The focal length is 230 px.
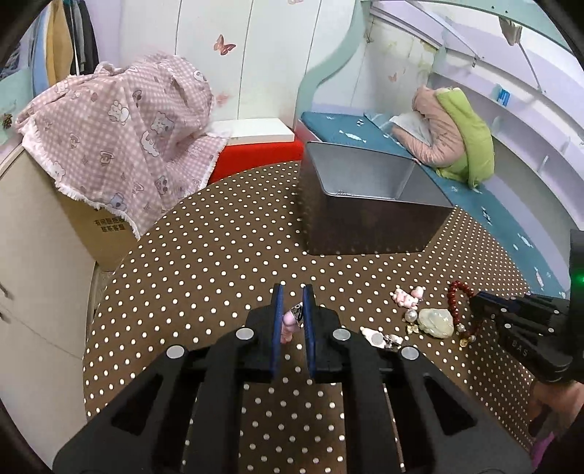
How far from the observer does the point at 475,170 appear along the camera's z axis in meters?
0.950

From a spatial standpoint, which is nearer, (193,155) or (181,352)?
(181,352)

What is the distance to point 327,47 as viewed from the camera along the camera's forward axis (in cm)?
103.1

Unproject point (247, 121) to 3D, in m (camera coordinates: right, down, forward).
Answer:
(-0.274, -0.699, 1.239)

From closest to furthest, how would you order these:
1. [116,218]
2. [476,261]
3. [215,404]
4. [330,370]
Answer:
[215,404] → [330,370] → [476,261] → [116,218]

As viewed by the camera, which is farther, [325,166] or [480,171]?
[480,171]

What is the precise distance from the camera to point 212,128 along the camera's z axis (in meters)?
1.073

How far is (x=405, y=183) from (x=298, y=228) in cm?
15.5

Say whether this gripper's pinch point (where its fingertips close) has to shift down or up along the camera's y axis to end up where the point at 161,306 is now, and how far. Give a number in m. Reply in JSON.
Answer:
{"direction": "down", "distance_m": 0.021}

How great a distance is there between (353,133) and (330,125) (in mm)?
153

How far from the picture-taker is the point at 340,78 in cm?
122.5

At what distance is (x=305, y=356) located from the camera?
0.142 metres

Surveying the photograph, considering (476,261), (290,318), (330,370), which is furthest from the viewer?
(476,261)

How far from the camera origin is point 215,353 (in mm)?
67

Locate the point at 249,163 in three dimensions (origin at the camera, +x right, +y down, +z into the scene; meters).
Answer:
(-0.227, -0.383, 1.146)

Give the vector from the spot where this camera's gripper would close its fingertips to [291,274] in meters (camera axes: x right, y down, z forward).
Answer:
(0.000, -0.001, 0.057)

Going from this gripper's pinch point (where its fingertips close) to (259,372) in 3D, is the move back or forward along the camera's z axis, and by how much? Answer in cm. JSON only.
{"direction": "back", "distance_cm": 6.5}

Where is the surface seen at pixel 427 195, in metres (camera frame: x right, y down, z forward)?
(0.153, -0.045, 0.218)

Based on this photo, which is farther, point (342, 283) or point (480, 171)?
point (480, 171)

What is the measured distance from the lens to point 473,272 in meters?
0.217

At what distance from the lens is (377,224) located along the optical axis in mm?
182

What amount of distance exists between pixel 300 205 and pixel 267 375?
195mm

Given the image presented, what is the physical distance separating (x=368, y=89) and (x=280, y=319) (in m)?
1.752

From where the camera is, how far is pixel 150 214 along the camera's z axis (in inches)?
24.24

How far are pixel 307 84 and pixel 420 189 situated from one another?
4.343 ft

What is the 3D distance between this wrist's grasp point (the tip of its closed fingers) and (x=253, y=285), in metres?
0.055

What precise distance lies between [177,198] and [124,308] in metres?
0.712
